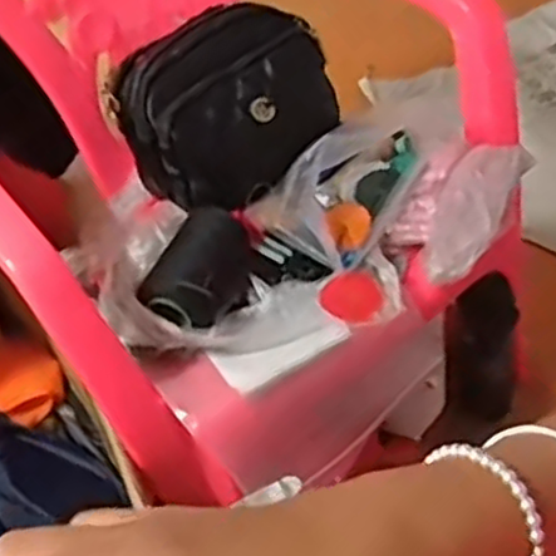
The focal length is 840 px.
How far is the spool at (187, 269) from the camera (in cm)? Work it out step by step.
Opposite edges: (239, 219), (168, 321)
Actual size ≈ 11.1 cm
Size in the image = √((239 - 168)² + (321 - 219)²) = 124 px
Depth = focal length · actual size / size in the image = 840 · 11.1 / 124 = 75.2 cm
